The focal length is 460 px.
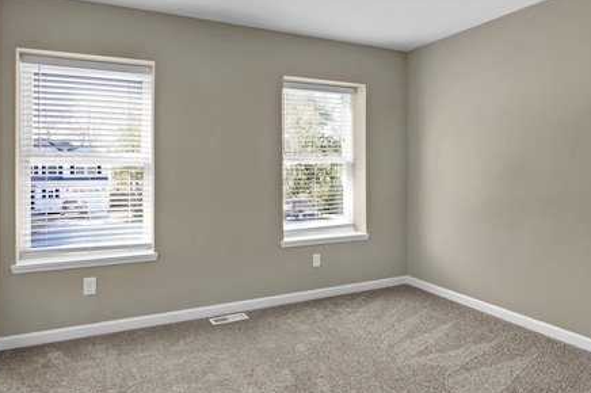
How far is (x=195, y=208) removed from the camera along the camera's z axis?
153 inches

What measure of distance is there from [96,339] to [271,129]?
214 centimetres

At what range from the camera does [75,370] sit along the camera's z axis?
301 centimetres

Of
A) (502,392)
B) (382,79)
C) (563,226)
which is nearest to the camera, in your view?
(502,392)

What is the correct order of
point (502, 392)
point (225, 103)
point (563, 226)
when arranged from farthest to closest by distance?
point (225, 103) → point (563, 226) → point (502, 392)

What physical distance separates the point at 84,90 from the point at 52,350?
1868 millimetres

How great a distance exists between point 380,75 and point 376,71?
63 mm

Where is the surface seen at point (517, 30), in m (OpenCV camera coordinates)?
(1.76, -1.32, 3.48)

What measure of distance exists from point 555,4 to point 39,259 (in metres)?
4.18

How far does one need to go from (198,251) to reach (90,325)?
3.07 ft

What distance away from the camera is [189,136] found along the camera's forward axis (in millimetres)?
3816

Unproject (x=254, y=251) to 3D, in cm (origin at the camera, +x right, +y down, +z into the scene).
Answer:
(-36, 48, 414)

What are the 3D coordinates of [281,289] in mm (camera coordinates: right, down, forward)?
(-121, 842, 4276)

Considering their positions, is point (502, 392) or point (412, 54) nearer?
point (502, 392)

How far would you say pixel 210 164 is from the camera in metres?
3.91

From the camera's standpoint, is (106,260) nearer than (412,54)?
Yes

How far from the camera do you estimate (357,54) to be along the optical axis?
4.51m

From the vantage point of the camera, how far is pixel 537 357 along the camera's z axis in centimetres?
298

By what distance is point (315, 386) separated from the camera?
8.84 feet

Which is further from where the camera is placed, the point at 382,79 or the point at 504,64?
the point at 382,79

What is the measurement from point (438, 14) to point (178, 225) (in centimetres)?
272

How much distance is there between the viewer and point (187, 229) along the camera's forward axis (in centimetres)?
386

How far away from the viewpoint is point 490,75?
3.76m
